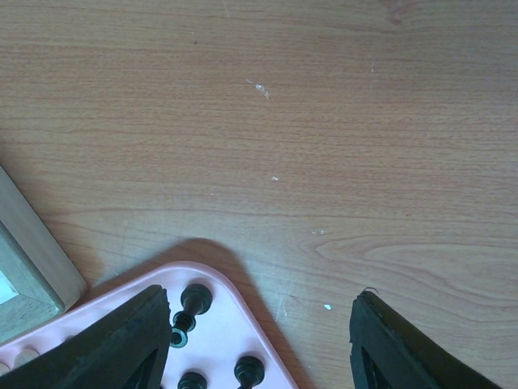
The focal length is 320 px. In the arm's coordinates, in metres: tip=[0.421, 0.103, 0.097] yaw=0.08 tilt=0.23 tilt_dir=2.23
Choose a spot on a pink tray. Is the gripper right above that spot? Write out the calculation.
Pink tray: pixel (227, 334)
Spot straight below the gripper: (283, 216)
Gap right in the picture ≈ -0.032 m
Gap up in the picture ≈ -0.080 m
Picture right, in the arm's axes = (cos(yaw), sin(yaw)) = (cos(0.08), sin(0.08)) = (0.997, 0.080)
Picture up, in the arm's axes = (-sin(yaw), cos(yaw)) = (-0.080, 0.997)
Move = gap right × picture right + gap up × picture up = -0.032 × (0.997, 0.080) + (-0.080) × (-0.080, 0.997) = (-0.026, -0.082) m
Goal = tip + move = (0.421, 0.103) + (-0.026, -0.082) = (0.395, 0.021) m
Distance to move = √((-0.026)² + (-0.082)²) = 0.086 m
Lined up (within 0.02 m)? 0.086 ≥ 0.02, so no
